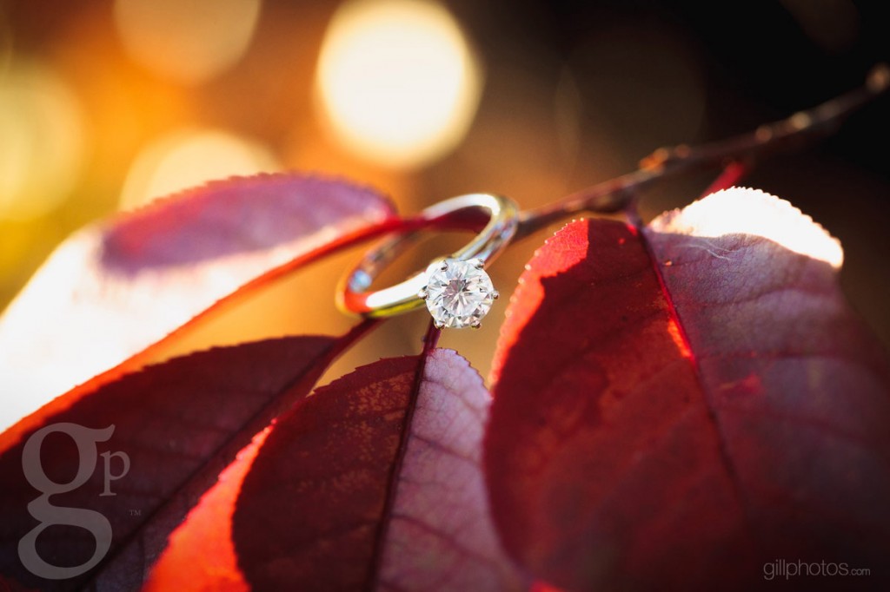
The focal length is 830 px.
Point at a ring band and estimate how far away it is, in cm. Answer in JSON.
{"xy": [418, 282], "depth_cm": 7.9}
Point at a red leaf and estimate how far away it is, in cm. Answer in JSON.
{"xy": [360, 491], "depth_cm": 6.5}
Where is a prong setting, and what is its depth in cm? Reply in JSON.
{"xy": [457, 292], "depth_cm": 7.7}
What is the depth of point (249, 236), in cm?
9.9
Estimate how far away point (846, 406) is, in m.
0.06
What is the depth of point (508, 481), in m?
0.06
